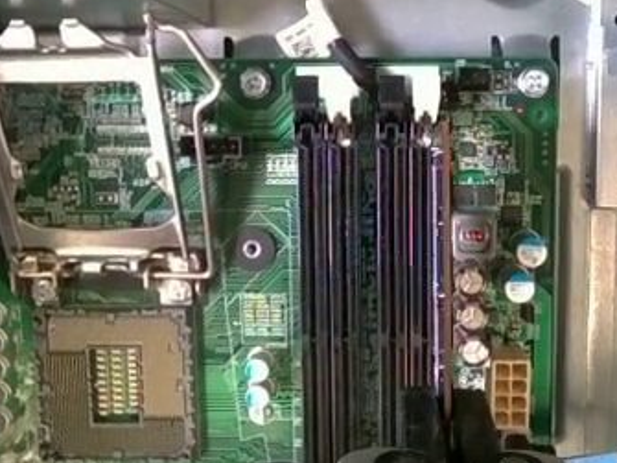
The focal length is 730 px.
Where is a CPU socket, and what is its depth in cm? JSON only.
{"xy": [107, 382], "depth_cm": 19.5}
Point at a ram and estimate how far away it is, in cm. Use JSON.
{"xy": [446, 286], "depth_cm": 18.5}
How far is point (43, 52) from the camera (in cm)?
16.2
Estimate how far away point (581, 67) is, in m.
0.195
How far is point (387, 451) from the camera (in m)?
0.126
